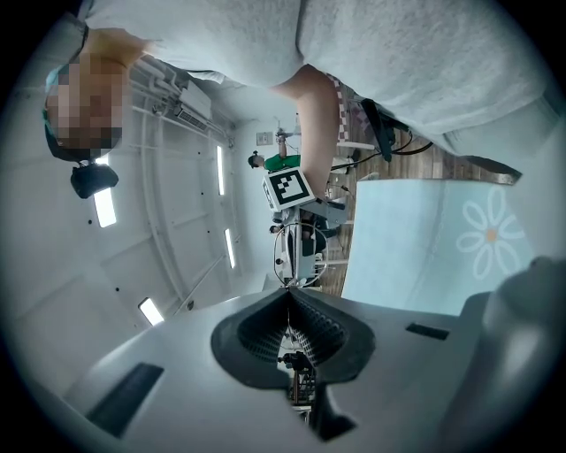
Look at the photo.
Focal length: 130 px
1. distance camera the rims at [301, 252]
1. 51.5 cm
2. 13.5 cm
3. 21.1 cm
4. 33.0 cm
3. 21.1 cm
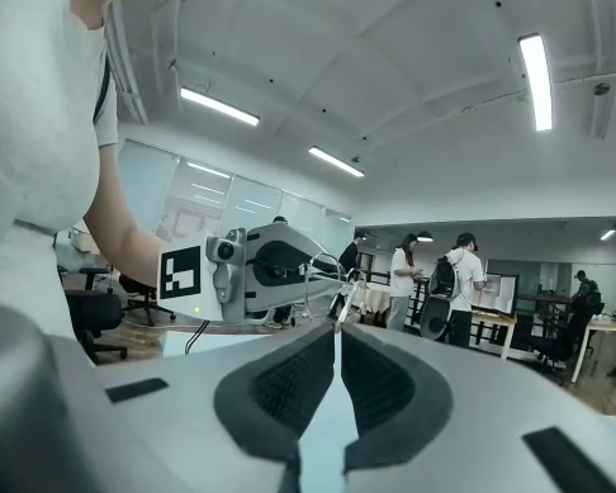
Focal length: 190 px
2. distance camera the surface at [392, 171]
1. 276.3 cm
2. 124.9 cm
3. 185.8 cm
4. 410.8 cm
4. 410.8 cm
